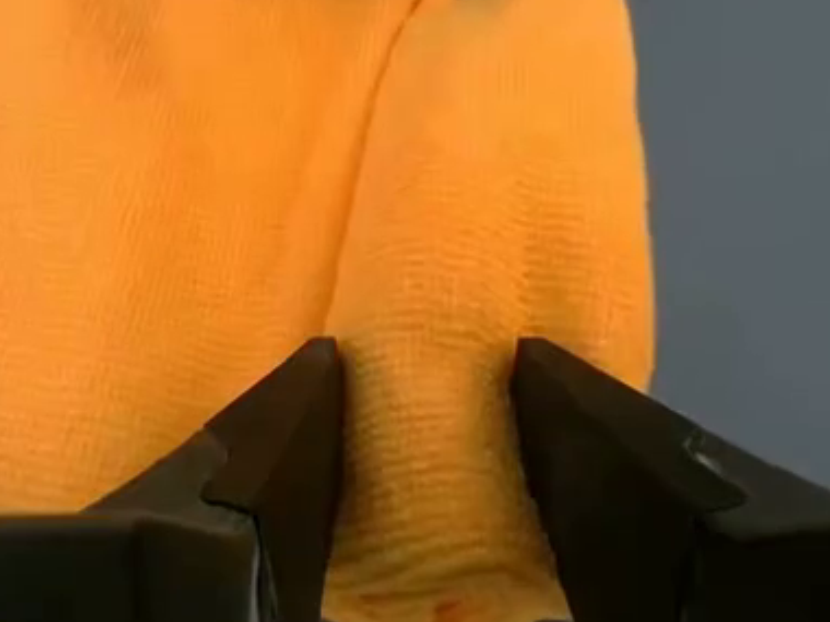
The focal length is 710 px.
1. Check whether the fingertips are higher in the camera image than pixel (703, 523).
yes
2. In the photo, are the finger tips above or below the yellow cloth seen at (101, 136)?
below
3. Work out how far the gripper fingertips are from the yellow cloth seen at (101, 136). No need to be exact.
0.08 m
